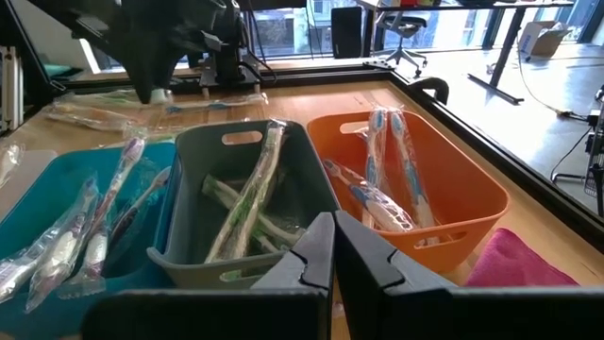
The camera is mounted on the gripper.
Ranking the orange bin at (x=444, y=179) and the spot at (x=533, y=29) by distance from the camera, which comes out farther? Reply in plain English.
the spot at (x=533, y=29)
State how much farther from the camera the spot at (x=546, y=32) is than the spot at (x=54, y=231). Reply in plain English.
By about 122.1 in.
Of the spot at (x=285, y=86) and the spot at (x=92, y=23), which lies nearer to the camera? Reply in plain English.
The spot at (x=92, y=23) is closer.
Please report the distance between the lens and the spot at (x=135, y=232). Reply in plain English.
That's 12.3 in.
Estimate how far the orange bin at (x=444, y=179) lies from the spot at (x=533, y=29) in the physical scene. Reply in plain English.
It's about 168.5 in.
